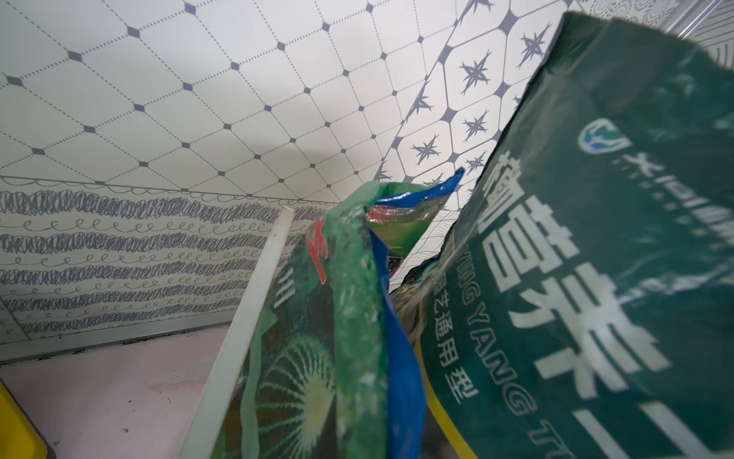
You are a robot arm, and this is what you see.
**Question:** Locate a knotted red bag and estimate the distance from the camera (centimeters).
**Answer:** no knotted red bag in view

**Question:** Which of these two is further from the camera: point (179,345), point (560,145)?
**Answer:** point (179,345)

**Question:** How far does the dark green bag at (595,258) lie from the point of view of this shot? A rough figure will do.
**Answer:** about 8 cm

